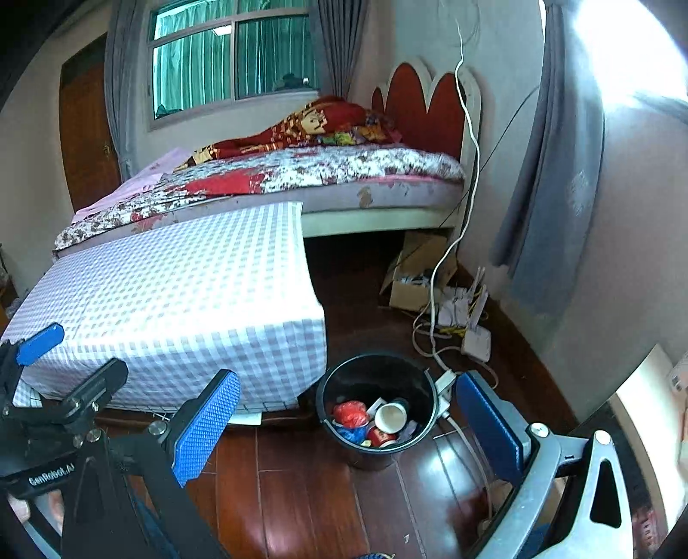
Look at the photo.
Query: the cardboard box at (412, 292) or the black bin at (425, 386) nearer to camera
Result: The black bin.
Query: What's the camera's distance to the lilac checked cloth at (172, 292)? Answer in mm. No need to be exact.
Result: 433 mm.
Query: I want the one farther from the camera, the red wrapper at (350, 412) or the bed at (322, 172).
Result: The bed.
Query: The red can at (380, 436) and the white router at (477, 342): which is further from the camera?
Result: The white router.
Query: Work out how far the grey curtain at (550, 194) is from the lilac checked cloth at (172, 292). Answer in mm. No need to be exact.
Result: 848 mm.
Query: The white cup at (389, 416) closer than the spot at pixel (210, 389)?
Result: No.
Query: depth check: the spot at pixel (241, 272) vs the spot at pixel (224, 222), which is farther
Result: The spot at pixel (224, 222).
